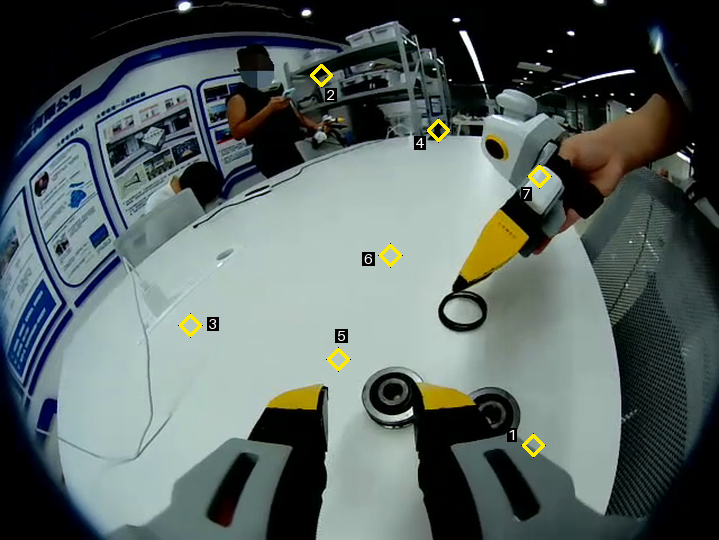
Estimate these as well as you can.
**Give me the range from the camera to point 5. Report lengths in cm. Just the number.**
19.1

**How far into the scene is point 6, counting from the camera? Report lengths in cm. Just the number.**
30.0

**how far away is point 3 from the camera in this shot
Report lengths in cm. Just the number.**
26.1

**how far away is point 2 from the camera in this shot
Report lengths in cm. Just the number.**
224.8

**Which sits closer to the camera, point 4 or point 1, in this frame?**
point 1

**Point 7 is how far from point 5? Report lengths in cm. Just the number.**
20.6

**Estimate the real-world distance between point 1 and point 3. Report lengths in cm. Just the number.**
39.5

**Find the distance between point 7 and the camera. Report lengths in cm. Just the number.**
11.3

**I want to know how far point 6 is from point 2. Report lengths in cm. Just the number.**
329.9

